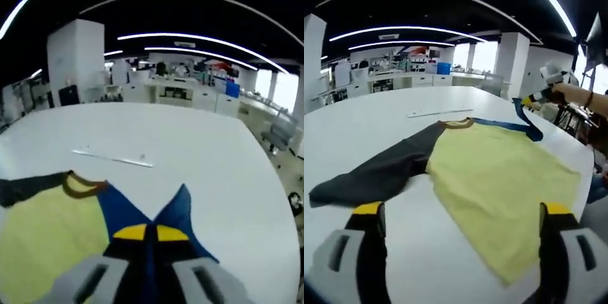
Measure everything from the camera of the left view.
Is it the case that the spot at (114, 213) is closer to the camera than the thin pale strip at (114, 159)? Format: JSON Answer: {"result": true}
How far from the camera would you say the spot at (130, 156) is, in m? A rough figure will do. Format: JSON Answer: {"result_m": 0.39}
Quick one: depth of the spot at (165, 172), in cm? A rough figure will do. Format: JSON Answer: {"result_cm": 33}
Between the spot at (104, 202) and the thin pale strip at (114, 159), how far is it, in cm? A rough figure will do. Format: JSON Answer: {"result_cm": 15}
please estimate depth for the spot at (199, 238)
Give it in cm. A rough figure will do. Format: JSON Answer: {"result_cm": 19}
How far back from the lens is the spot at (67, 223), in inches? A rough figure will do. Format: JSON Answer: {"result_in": 7}
